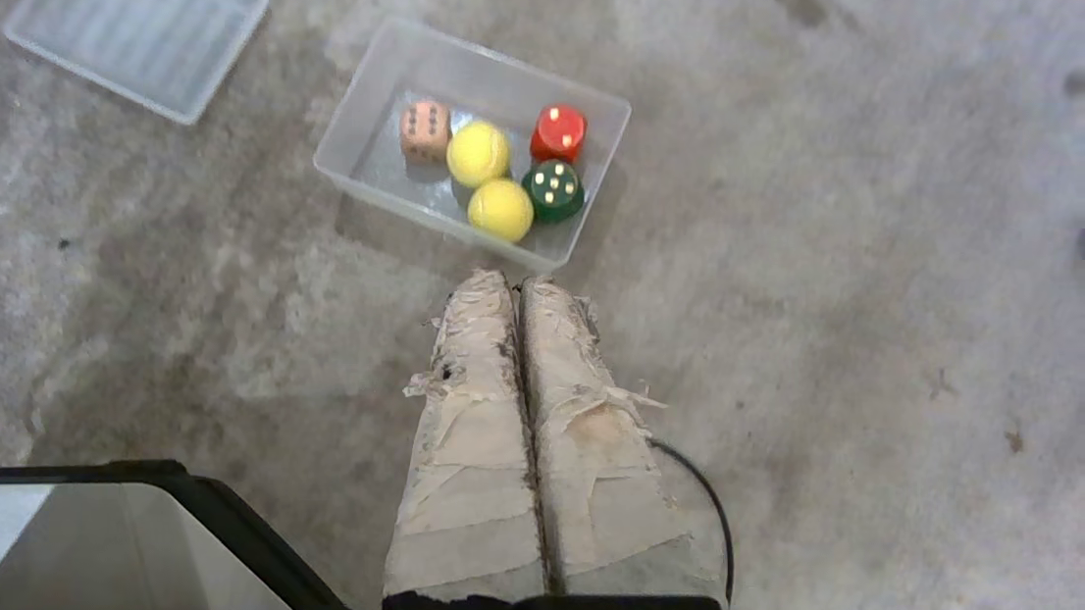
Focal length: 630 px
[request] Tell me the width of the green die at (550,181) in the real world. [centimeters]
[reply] 5.0 cm
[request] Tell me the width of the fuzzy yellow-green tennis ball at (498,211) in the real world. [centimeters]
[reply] 6.3 cm
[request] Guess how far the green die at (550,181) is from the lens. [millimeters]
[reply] 605 mm
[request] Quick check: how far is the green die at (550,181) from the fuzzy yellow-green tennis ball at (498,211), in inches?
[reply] 2.3 in
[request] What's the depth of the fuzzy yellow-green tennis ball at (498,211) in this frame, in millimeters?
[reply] 600 mm
